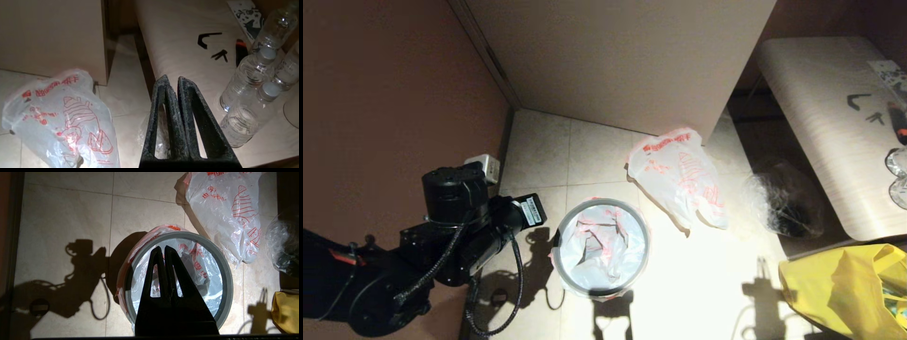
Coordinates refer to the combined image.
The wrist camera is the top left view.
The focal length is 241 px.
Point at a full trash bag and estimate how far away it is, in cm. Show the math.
Location: (63, 123)
Endpoints: (25, 145), (111, 118)
Apparent size = sqrt((111 - 25)**2 + (145 - 118)**2) = 90 px
Real size ~ 30.6 cm
Distance = focal length * real size / apparent size = 241 * 30.6 / 90 = 81.9 cm
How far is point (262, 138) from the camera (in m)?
0.564
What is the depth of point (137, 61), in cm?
115.9
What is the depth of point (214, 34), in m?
0.743
